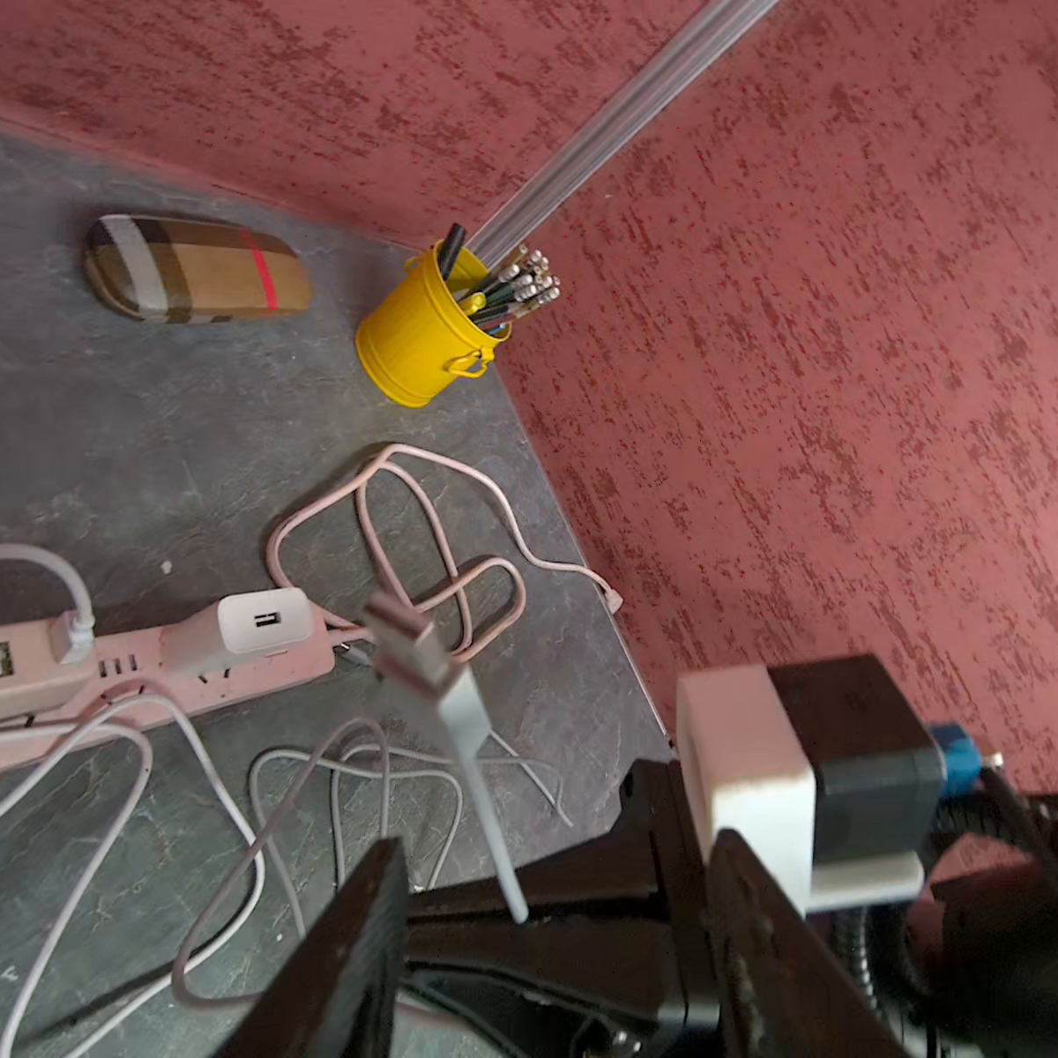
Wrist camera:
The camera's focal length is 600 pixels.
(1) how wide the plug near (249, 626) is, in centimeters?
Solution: About 3.0 centimeters.
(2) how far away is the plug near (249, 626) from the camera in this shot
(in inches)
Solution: Roughly 11.1 inches from the viewpoint.
